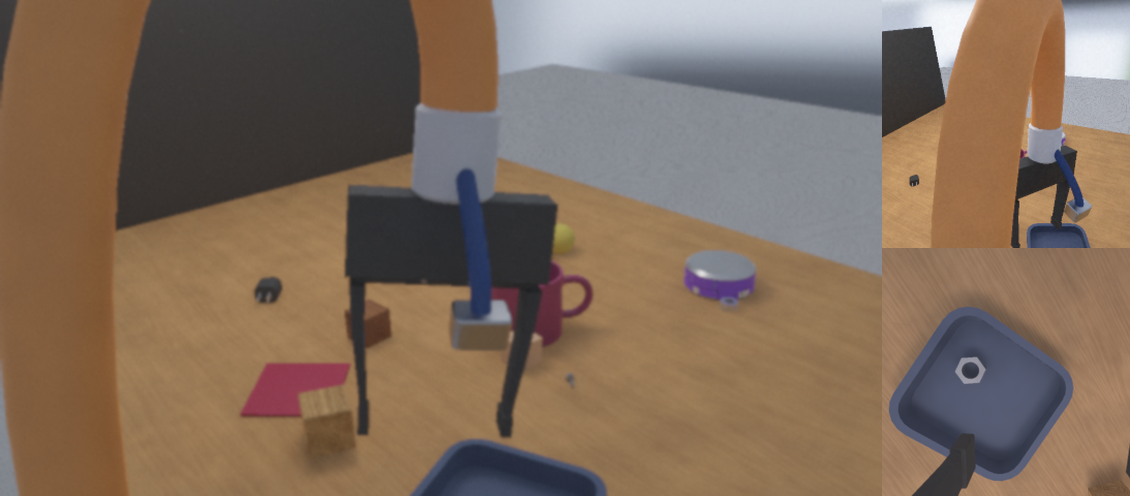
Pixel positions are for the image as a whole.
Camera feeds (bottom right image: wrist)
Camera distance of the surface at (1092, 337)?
7.7 inches

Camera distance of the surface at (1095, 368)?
7.9 inches

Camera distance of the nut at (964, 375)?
7.5 inches

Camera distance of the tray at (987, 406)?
8.0 inches

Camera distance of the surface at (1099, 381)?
7.9 inches

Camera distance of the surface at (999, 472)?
7.4 inches

